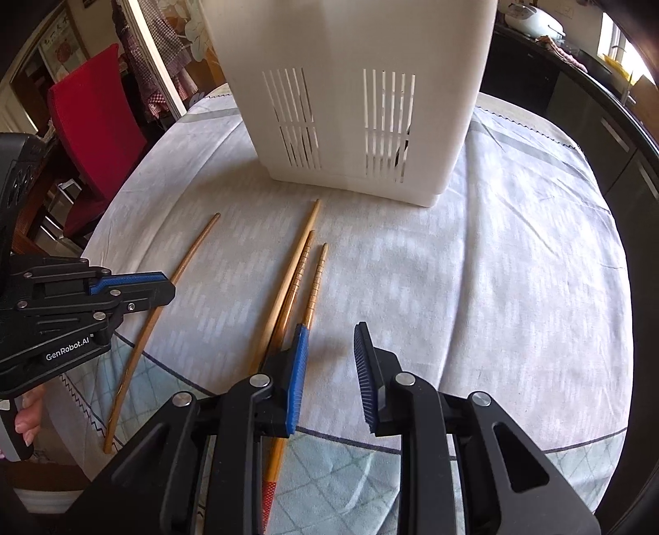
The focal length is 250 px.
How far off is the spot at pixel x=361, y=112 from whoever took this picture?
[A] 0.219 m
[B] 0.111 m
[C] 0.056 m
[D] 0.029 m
B
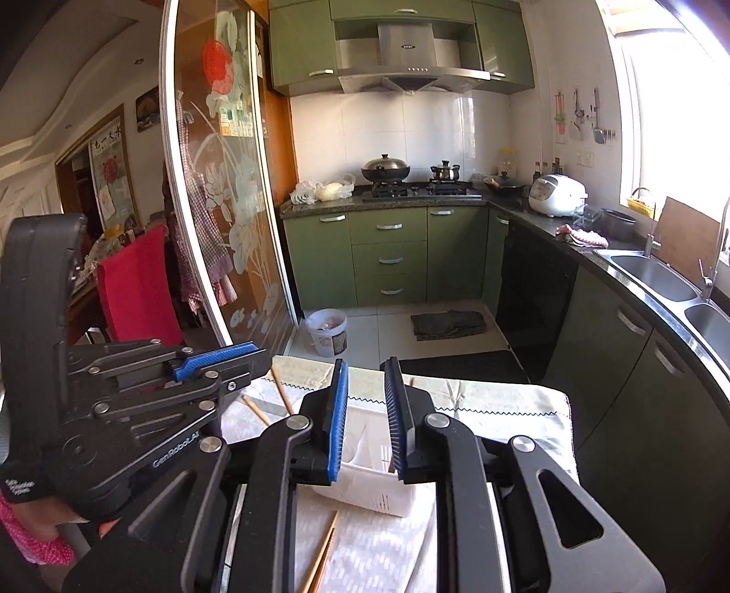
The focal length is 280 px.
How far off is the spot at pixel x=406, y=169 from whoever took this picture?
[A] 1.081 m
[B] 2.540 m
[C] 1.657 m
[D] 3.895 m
C
